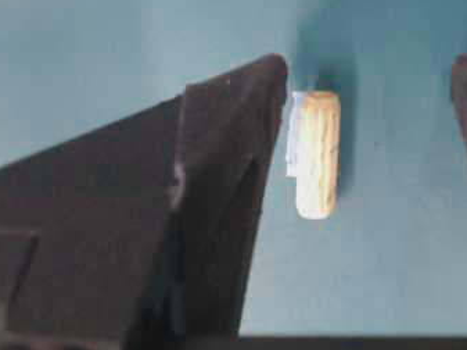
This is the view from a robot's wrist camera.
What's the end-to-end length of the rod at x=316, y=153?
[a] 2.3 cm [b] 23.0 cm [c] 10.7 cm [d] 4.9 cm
a
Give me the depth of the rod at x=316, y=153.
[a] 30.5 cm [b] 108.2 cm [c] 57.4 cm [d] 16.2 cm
d
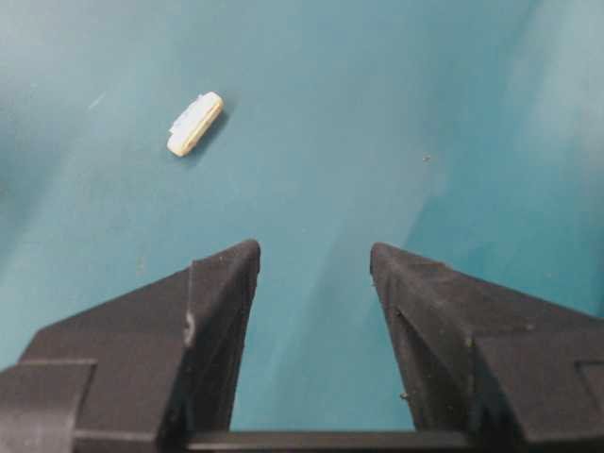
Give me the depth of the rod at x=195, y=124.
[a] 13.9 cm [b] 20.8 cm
b
